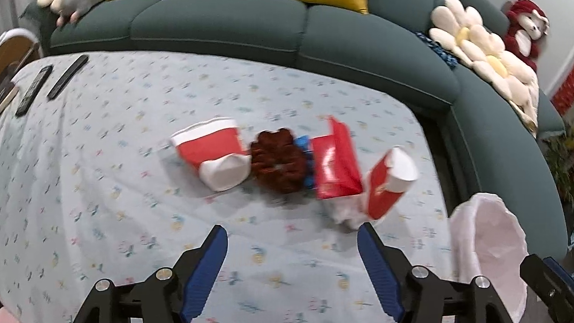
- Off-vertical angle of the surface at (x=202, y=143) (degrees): 84°
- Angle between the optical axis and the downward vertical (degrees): 37°
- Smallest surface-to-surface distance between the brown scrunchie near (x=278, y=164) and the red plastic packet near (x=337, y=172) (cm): 1.0 centimetres
